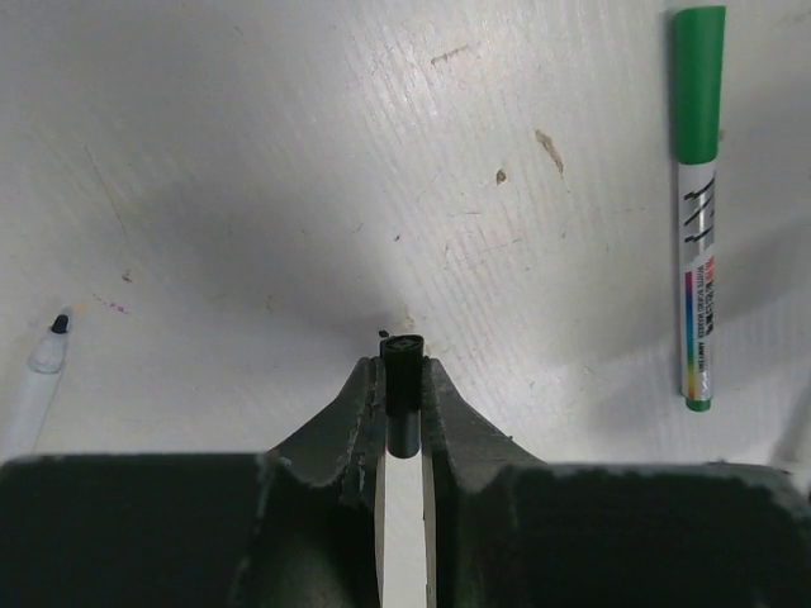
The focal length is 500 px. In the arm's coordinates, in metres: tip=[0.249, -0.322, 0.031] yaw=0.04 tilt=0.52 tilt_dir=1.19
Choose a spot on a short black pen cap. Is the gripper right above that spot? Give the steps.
Short black pen cap: at (403, 378)
Going straight down, the gripper lands at: (406, 369)
Offset right in the picture ≈ -0.004 m
Offset up in the picture ≈ 0.004 m
Picture right, in the arm's axes = (cos(yaw), sin(yaw)) = (cos(0.04), sin(0.04)) = (0.999, 0.040)
Picture up, in the arm's axes = (-sin(yaw), cos(yaw)) = (-0.040, 0.999)
Move = offset right × picture right + offset up × picture up = -0.004 × (0.999, 0.040) + 0.004 × (-0.040, 0.999) = (-0.004, 0.004) m
Goal = tip + move = (0.249, -0.322) + (-0.004, 0.004) = (0.245, -0.318) m
Distance to move = √((-0.004)² + 0.004²) = 0.006 m
Lined up (within 0.02 m)? 0.006 < 0.02, so yes
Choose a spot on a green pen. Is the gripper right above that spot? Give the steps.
Green pen: at (696, 215)
Going straight down, the gripper lands at: (406, 369)
Offset right in the picture ≈ 0.094 m
Offset up in the picture ≈ 0.041 m
Picture right, in the arm's axes = (cos(yaw), sin(yaw)) = (cos(0.04), sin(0.04)) = (0.999, 0.040)
Picture up, in the arm's axes = (-sin(yaw), cos(yaw)) = (-0.040, 0.999)
Move = offset right × picture right + offset up × picture up = 0.094 × (0.999, 0.040) + 0.041 × (-0.040, 0.999) = (0.092, 0.045) m
Goal = tip + move = (0.249, -0.322) + (0.092, 0.045) = (0.341, -0.277) m
Distance to move = √(0.092² + 0.045²) = 0.102 m
Lined up (within 0.02 m)? 0.102 ≥ 0.02, so no
